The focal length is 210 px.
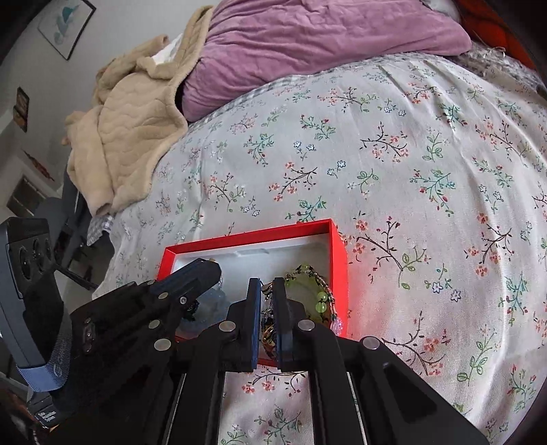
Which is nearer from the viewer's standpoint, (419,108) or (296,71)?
(419,108)

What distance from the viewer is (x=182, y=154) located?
385 millimetres

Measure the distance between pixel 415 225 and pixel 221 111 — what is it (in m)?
0.436

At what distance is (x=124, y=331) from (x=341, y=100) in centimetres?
32.1

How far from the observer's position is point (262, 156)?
0.876 ft

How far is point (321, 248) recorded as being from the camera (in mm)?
140

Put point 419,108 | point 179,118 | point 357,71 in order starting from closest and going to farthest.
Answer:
point 419,108, point 357,71, point 179,118

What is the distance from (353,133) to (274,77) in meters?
0.307

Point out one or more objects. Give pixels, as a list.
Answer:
- green bracelet (314, 288)

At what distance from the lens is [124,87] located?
56.4 centimetres

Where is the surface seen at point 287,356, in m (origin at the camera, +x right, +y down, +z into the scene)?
(0.007, 0.046, 0.067)

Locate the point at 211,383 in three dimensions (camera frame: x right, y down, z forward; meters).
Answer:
(-0.016, 0.044, 0.049)

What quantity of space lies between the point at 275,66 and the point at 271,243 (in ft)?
1.430

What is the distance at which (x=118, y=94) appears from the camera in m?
0.567

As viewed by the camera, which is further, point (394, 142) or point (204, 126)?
point (204, 126)

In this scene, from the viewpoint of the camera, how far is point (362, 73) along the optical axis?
0.761 ft

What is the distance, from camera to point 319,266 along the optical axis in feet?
0.446

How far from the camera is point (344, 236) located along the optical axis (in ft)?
0.580
